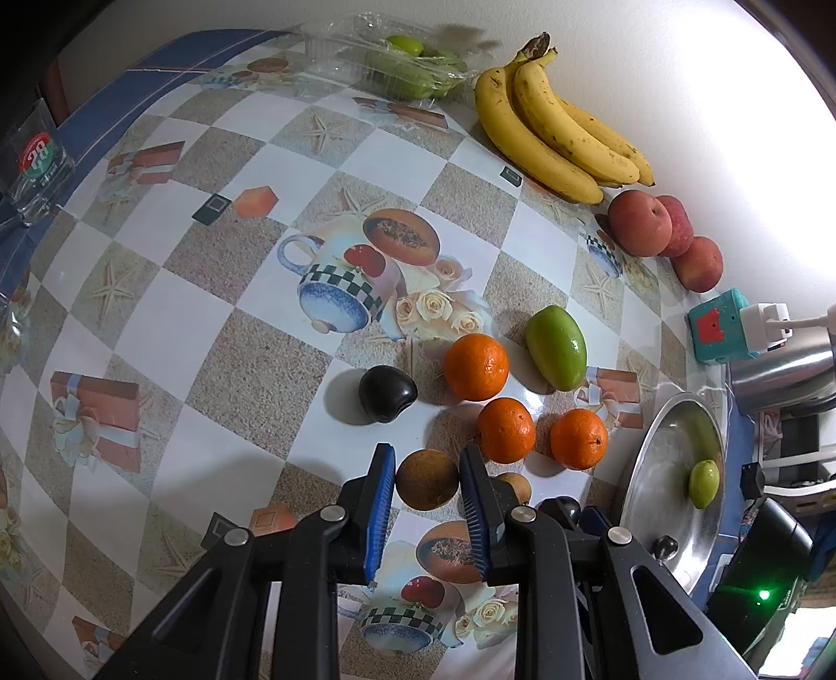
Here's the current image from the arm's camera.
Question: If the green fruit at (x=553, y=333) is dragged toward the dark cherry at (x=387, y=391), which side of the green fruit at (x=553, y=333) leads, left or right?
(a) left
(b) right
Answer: (a)

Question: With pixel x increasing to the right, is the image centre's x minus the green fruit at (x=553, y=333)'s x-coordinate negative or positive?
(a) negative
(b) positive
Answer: (a)

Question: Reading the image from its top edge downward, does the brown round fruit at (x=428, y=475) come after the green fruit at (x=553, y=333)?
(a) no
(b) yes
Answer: (b)

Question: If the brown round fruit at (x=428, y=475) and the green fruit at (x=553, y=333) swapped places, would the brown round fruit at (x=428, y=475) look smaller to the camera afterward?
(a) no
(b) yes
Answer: (b)

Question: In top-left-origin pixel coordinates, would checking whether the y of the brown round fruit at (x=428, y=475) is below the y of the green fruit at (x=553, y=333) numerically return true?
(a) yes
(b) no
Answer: (b)

